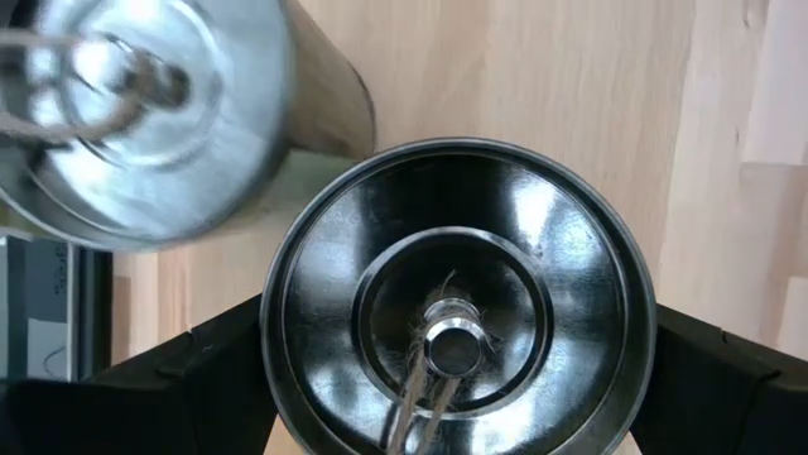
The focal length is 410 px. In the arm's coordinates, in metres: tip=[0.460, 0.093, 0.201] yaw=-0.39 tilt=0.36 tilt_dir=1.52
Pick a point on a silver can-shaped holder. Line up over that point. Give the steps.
Silver can-shaped holder: pixel (457, 297)
Spot straight below the gripper: (445, 302)
Error right in the image ≈ 0.003 m
Error up in the image ≈ 0.006 m
Image right, in the arm's axes = (cos(yaw), sin(yaw)) = (cos(-0.39), sin(-0.39)) = (0.925, -0.380)
Image up, in the arm's axes = (-sin(yaw), cos(yaw)) = (0.380, 0.925)
Move = error right · image right + error up · image up = 0.003 · (0.925, -0.380) + 0.006 · (0.380, 0.925) = (0.005, 0.004) m
Target = tip + move = (0.460, 0.093) + (0.005, 0.004) = (0.465, 0.097) m
Distance to move = √(0.005² + 0.004²) = 0.006 m
Lined up already (within 0.02 m)? 0.006 < 0.02, so yes
